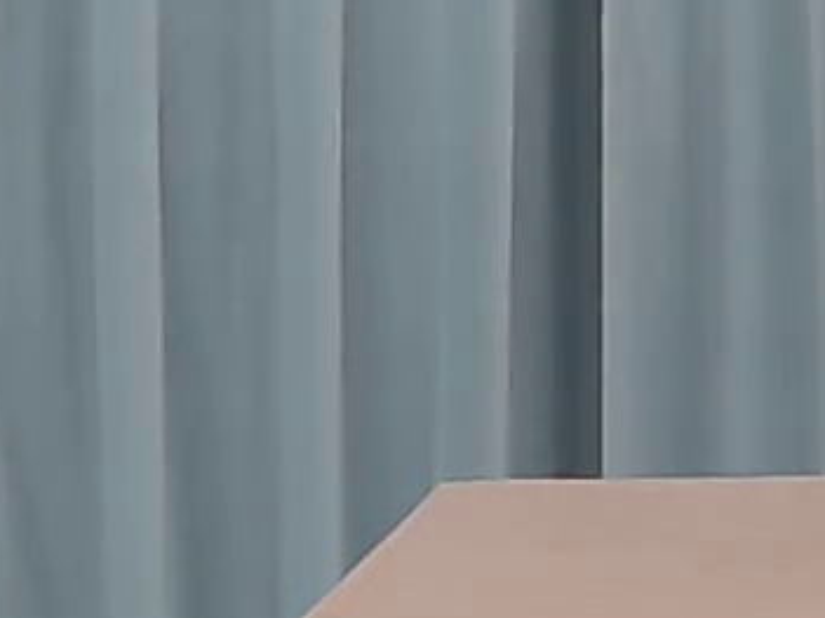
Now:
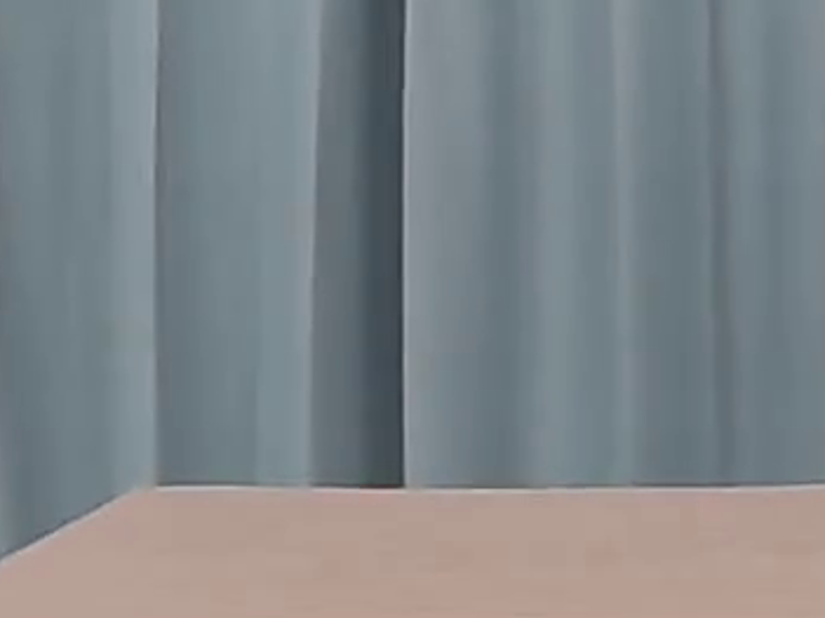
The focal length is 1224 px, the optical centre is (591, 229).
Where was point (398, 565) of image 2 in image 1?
[798, 553]
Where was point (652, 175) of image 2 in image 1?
out of view
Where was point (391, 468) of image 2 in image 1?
[580, 462]
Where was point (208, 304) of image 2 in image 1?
[391, 298]
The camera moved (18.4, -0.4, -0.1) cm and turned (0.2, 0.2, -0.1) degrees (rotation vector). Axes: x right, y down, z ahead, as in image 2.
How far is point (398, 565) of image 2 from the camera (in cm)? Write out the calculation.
Match in image 1: (798, 553)
Lens distortion: too large to triangulate
Depth by eye ≈ 55.7 cm
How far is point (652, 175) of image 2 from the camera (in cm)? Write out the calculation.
Match in image 1: out of view, so can't triangulate
Depth by eye ≈ 120.5 cm
